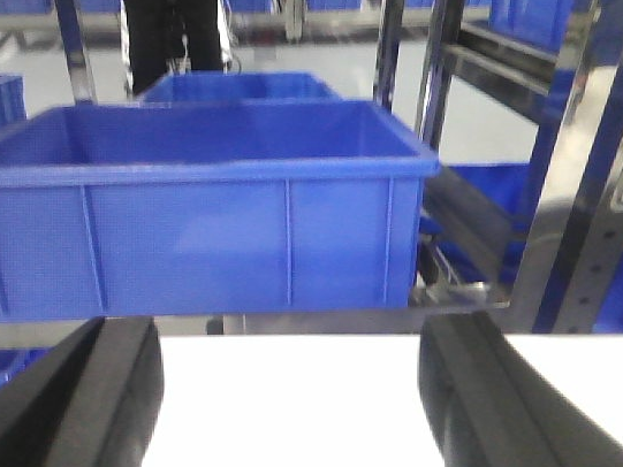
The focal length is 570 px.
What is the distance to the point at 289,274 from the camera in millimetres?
568

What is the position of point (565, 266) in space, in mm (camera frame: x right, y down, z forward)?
(288, 37, 664)

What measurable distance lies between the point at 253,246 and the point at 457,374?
1.517 ft

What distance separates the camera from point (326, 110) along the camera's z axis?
0.815 metres

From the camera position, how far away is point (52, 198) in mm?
510

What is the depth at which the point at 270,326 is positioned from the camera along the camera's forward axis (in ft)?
1.947

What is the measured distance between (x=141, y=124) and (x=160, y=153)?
4.8cm

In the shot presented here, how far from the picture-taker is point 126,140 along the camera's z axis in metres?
0.791

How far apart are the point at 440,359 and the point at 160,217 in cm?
45.7

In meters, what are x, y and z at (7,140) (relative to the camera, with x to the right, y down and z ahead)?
(-0.336, -0.103, 0.616)

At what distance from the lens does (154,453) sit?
1.344ft

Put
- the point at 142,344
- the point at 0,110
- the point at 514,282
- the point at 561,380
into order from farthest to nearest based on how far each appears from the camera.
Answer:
the point at 0,110, the point at 514,282, the point at 561,380, the point at 142,344

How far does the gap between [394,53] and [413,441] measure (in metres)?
0.886

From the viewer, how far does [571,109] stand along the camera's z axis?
519 mm

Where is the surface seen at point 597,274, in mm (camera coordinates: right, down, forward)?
(322, 46, 663)

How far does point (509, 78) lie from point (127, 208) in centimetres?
58.4

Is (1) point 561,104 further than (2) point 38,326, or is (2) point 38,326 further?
(2) point 38,326

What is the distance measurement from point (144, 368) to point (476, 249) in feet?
2.287

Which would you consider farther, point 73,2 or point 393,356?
point 73,2

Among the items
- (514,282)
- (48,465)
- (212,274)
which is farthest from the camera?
(514,282)

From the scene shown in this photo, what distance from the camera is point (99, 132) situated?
0.782 metres

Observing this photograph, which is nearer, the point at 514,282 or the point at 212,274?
the point at 212,274

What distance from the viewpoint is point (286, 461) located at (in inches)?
16.18
